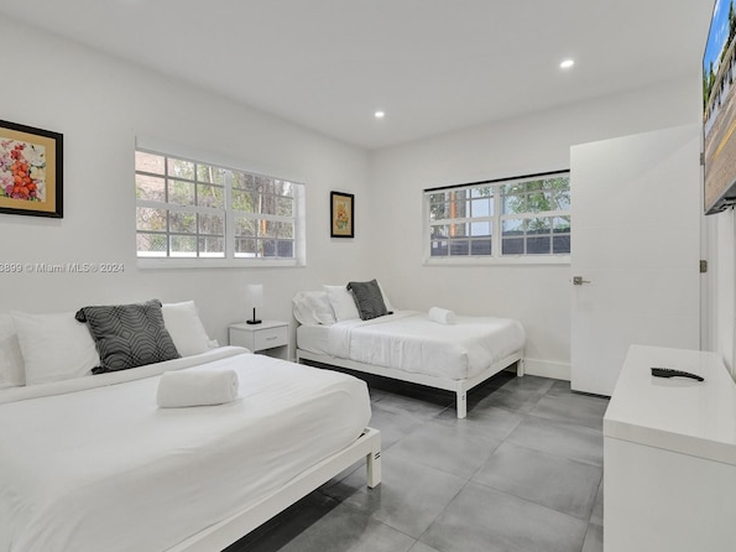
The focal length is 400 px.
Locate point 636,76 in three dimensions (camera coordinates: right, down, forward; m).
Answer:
(2.21, -1.65, 3.27)

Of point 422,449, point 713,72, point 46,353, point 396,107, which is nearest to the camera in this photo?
point 713,72

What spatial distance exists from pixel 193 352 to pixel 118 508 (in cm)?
159

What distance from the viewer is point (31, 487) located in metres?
1.13

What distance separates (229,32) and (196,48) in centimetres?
35

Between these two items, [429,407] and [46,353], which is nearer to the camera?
[46,353]

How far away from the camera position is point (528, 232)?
168 inches

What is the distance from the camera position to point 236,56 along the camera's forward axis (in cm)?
286

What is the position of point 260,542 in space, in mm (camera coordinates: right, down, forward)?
(-458, 1131, 1694)

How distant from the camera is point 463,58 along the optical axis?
2.94 metres

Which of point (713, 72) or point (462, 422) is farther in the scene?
point (462, 422)

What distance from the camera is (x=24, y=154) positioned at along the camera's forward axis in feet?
7.96

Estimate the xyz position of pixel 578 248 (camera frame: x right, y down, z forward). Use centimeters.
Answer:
(185, -25, 351)

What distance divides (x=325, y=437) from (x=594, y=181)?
310cm

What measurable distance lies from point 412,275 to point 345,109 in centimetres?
215

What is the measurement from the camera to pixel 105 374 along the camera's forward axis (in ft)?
7.09

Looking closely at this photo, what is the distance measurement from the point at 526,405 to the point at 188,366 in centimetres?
262

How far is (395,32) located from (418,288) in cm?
301

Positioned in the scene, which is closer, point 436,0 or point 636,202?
point 436,0

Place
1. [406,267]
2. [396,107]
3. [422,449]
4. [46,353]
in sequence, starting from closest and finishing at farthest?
[46,353]
[422,449]
[396,107]
[406,267]

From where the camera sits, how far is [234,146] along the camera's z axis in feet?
12.1

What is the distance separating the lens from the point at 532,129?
13.3ft

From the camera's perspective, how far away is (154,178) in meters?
3.20
